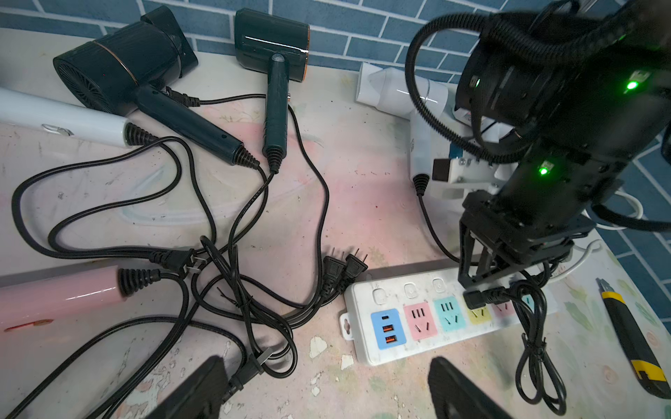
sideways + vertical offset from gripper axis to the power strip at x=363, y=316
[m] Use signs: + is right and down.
(0.037, 0.104)

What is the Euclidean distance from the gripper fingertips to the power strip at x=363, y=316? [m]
0.161

